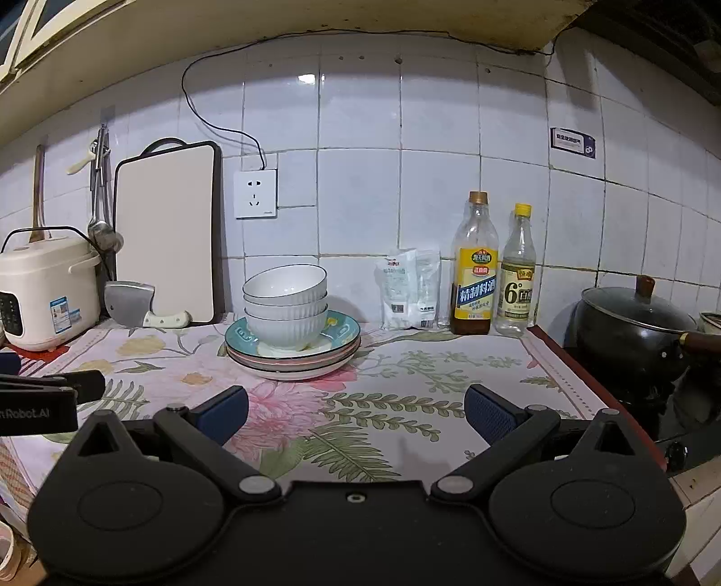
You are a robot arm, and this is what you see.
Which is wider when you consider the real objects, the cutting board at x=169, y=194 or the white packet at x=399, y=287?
The cutting board
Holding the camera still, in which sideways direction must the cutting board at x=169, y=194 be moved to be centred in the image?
Right
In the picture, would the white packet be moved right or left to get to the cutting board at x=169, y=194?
Left
